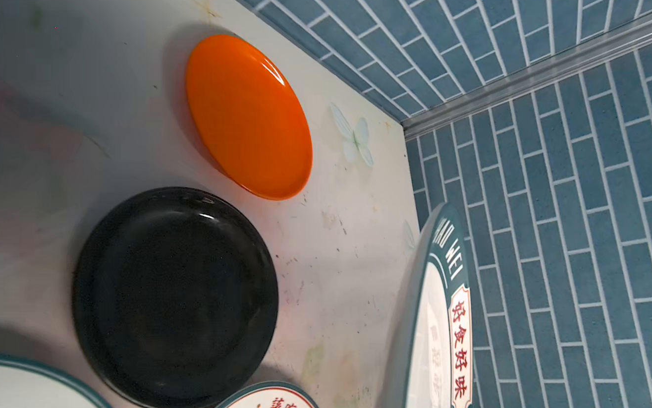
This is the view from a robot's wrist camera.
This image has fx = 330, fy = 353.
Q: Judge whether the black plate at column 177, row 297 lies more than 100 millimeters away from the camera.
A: Yes
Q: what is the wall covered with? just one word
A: tiles
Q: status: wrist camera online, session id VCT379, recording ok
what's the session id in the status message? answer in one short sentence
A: the session id is VCT379.
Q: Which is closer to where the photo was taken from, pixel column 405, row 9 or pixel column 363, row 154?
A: pixel column 405, row 9
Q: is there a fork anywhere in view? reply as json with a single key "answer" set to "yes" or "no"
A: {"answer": "no"}
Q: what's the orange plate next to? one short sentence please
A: the orange plate is next to a black plate.
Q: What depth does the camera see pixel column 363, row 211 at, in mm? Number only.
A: 514
